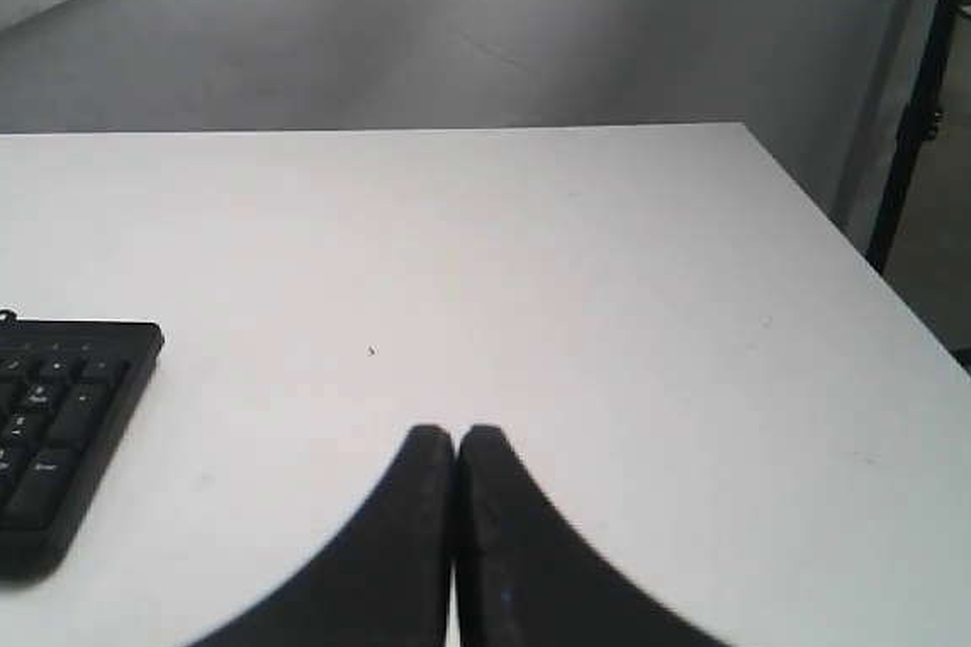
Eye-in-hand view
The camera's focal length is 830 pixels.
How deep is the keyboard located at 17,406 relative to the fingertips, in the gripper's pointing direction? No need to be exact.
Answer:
22 cm
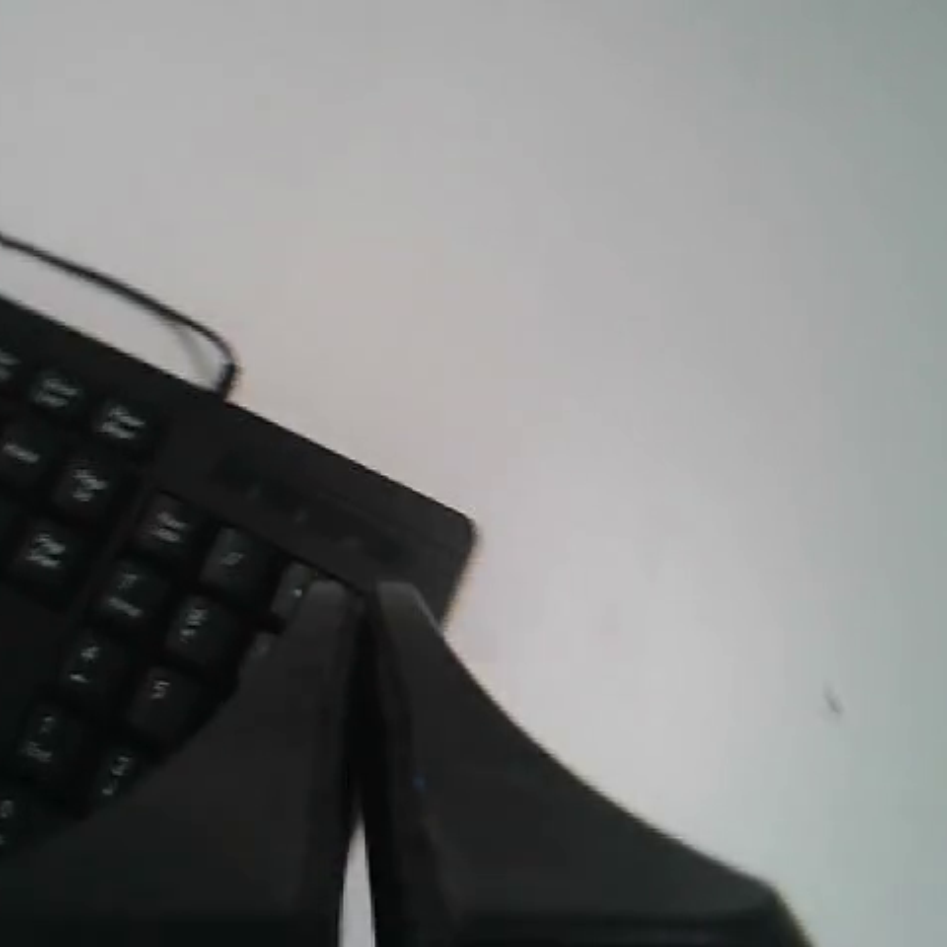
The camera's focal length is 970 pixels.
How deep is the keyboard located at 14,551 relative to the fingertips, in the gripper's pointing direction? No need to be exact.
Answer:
11 cm
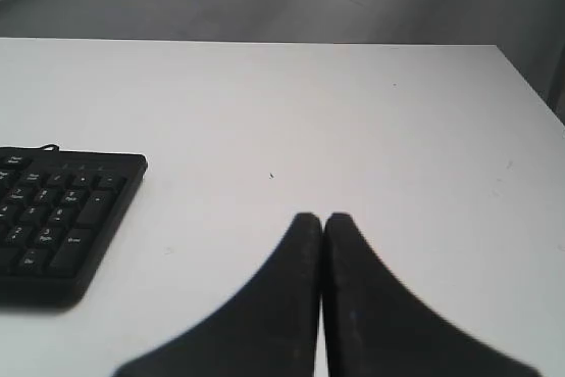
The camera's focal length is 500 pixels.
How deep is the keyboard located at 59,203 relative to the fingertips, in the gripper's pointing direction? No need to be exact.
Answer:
22 cm
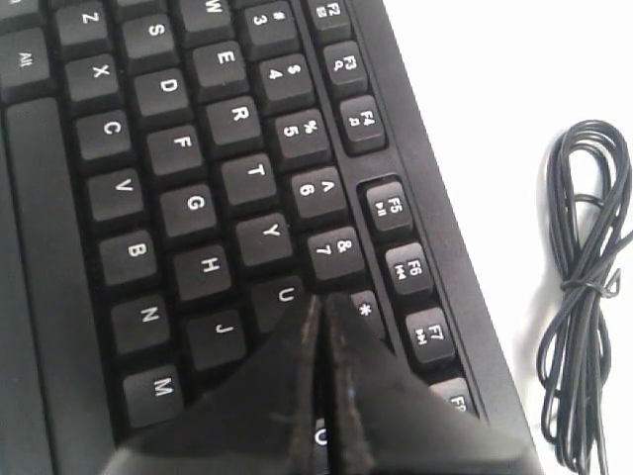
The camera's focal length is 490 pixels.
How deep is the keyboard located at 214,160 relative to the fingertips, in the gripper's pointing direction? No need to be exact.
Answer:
4 cm
